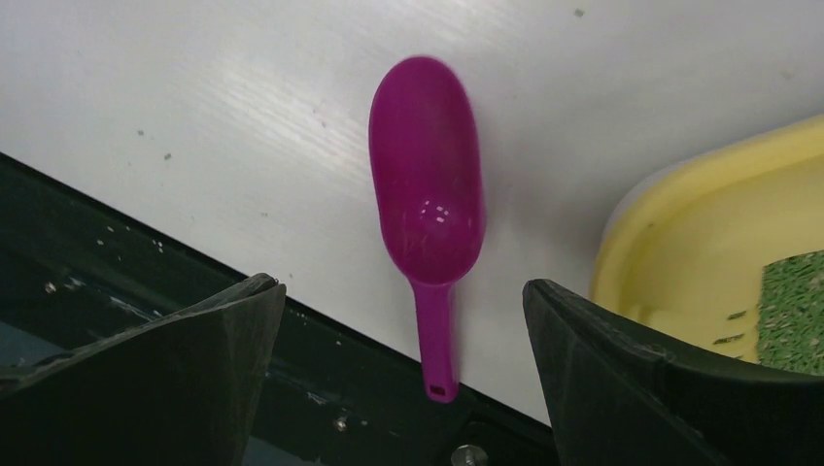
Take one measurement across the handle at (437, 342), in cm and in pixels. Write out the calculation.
True size ≈ 2.0 cm
Edge pixels: (419, 343), (451, 342)
Size in the image = √((451 - 419)² + (343 - 342)²) = 32 px
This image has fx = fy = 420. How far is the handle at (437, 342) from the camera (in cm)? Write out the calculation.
Depth = focal length · true size / size in the image = 420 · 2.0 / 32 = 26.2 cm
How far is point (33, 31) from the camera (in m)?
0.249
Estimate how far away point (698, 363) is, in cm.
7.0
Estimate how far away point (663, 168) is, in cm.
24.4
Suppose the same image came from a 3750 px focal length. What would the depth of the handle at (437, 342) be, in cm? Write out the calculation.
Depth = focal length · true size / size in the image = 3750 · 2.0 / 32 = 234.4 cm
